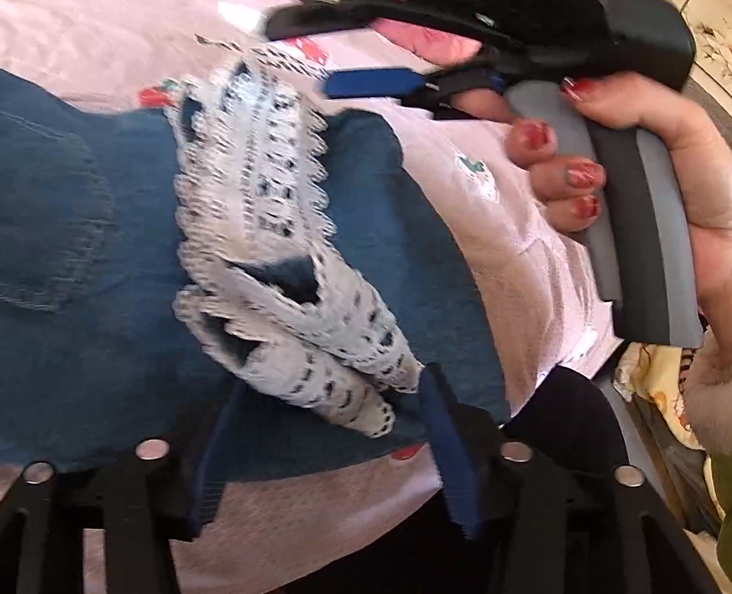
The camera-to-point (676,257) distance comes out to 11.4 cm.
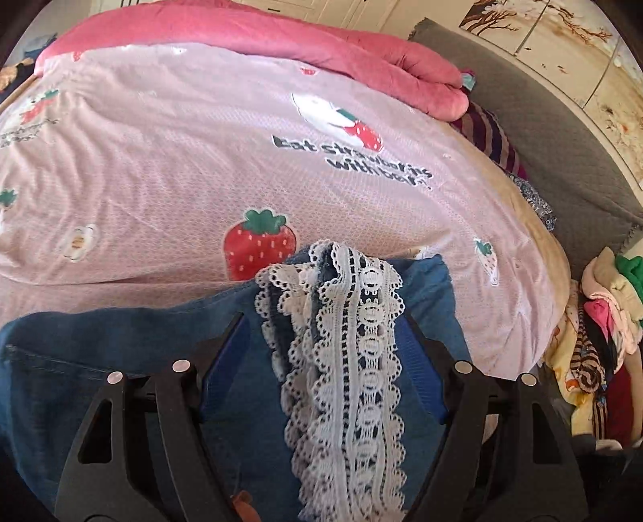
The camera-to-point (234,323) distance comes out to 9.4 cm.
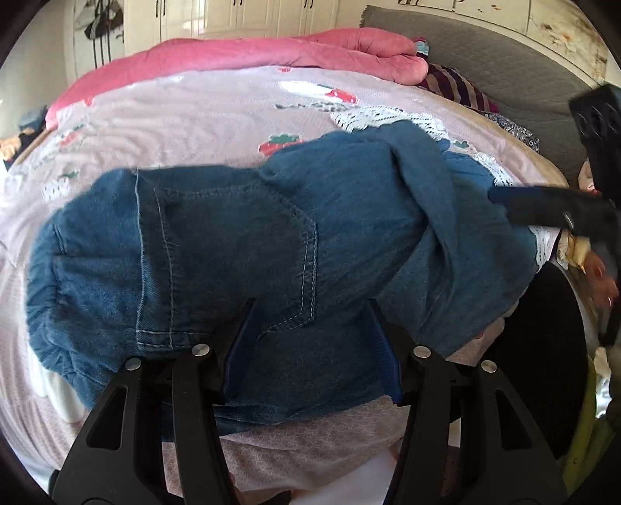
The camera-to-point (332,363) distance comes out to 10.0 cm.
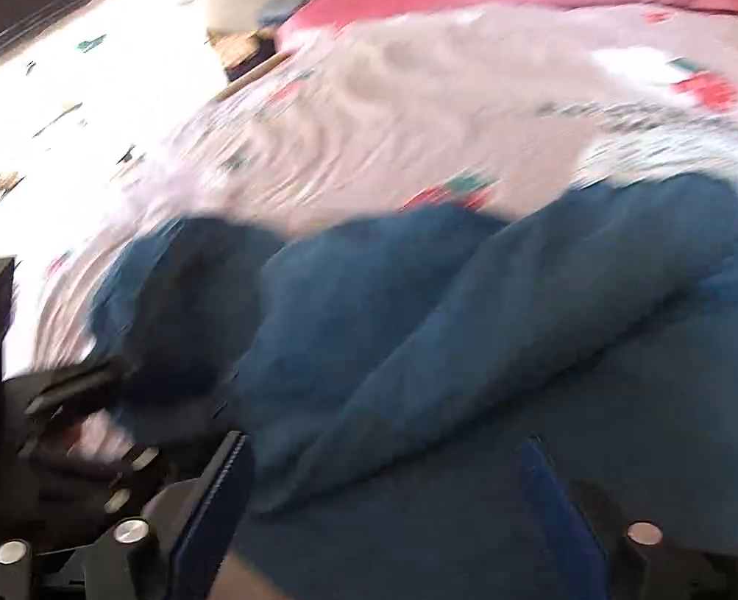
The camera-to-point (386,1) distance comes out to 75.1 cm.
